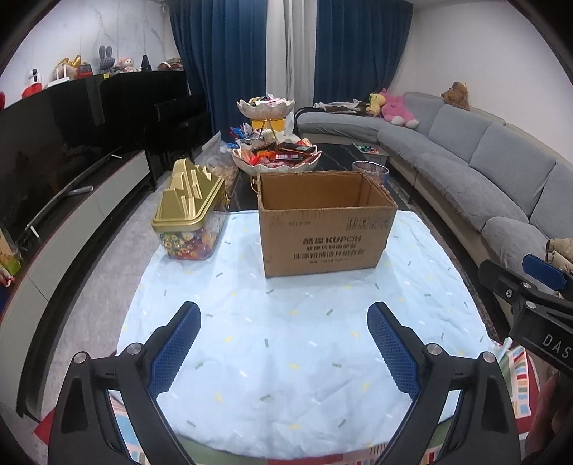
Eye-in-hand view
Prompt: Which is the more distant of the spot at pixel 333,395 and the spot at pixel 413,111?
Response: The spot at pixel 413,111.

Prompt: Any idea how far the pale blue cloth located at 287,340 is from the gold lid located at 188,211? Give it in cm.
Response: About 29.6 cm.

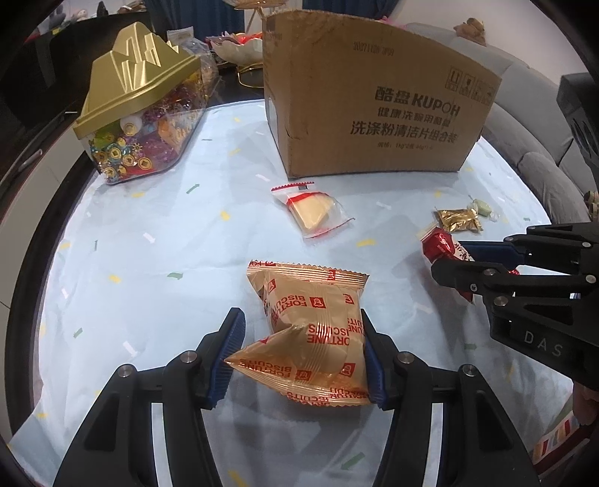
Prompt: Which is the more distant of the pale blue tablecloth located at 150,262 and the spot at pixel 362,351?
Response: The pale blue tablecloth located at 150,262.

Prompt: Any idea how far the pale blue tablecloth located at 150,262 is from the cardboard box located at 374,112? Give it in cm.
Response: About 21.8 cm.

